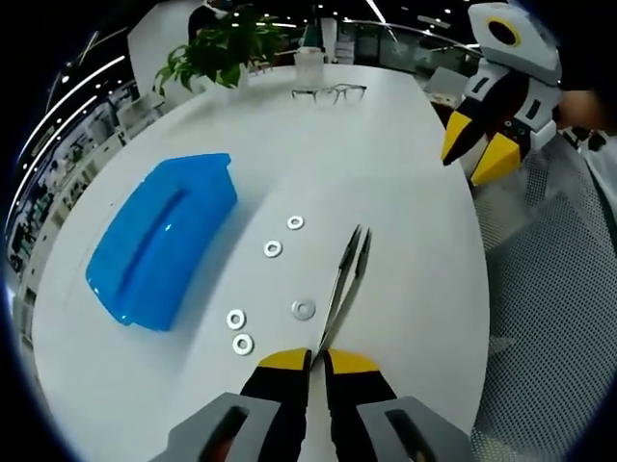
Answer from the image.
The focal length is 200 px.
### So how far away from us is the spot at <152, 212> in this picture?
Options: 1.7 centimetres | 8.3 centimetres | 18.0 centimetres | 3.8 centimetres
18.0 centimetres

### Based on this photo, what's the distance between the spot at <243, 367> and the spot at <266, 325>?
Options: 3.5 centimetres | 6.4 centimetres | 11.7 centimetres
3.5 centimetres

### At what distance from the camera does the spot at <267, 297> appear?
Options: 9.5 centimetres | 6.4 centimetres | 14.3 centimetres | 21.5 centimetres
14.3 centimetres

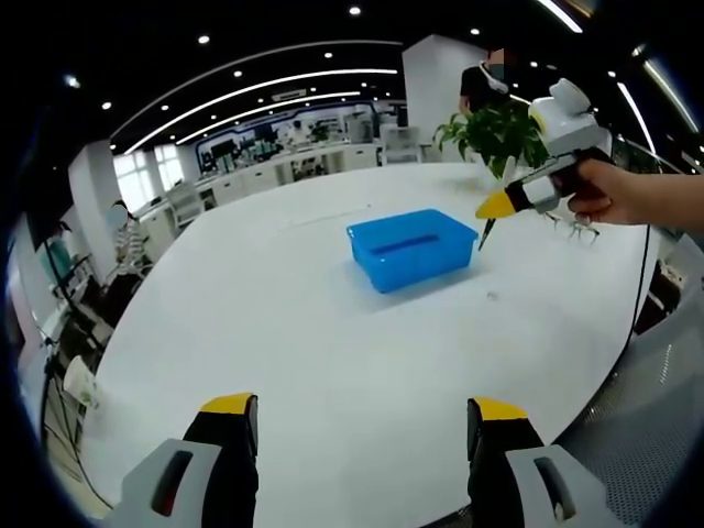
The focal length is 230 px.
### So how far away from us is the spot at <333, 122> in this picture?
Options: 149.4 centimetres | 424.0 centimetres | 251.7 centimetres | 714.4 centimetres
424.0 centimetres

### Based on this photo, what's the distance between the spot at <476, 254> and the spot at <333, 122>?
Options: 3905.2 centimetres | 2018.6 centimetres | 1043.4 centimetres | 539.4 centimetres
539.4 centimetres

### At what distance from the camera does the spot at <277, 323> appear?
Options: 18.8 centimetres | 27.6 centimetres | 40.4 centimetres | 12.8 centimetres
27.6 centimetres

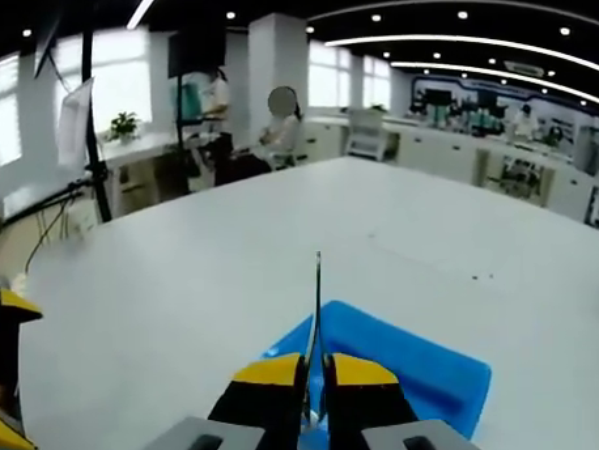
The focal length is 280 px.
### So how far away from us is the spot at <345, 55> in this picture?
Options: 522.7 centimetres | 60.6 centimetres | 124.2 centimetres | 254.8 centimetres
522.7 centimetres

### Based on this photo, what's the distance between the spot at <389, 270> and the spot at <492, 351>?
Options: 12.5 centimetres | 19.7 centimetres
19.7 centimetres

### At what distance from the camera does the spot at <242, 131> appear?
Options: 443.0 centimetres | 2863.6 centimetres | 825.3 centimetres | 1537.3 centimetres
443.0 centimetres

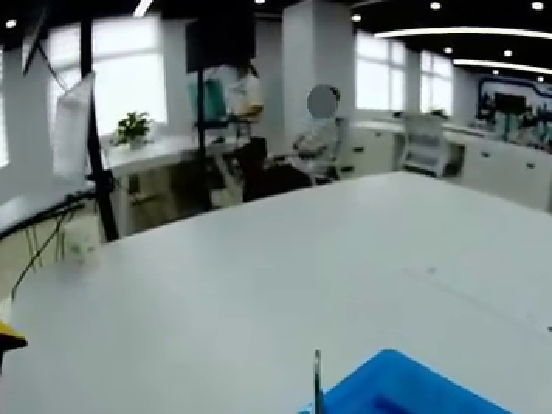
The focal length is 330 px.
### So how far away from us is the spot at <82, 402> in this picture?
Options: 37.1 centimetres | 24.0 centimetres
24.0 centimetres

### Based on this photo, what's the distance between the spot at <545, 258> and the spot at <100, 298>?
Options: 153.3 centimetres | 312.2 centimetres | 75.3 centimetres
75.3 centimetres

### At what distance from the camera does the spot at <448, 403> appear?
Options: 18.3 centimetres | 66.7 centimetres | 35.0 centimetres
18.3 centimetres

